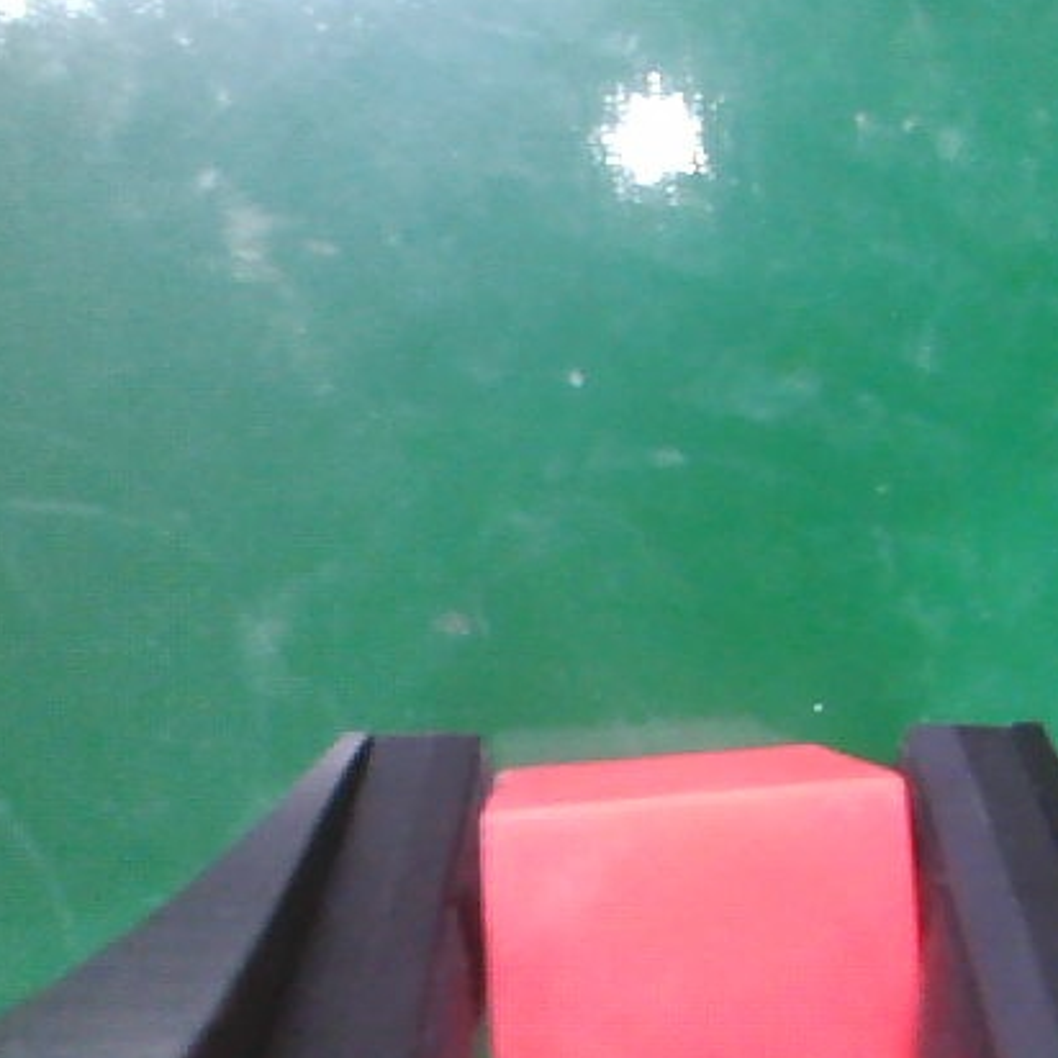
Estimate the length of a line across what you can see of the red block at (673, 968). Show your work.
Physical size ≈ 3.3 cm
Edge pixels: (492, 980), (915, 953)
Size in pixels = √((915 − 492)² + (980 − 953)²) = 424 px
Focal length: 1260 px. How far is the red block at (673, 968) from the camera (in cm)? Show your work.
Distance from the camera = focal length × physical size ÷ size in pixels = 1260 × 3.3 ÷ 424 = 9.8 cm
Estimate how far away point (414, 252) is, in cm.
14.0
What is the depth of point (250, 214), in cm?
13.7
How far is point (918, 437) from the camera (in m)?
0.14
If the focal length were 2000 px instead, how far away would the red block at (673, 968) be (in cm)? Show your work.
Distance from the camera = focal length × physical size ÷ size in pixels = 2000 × 3.3 ÷ 424 = 15.6 cm
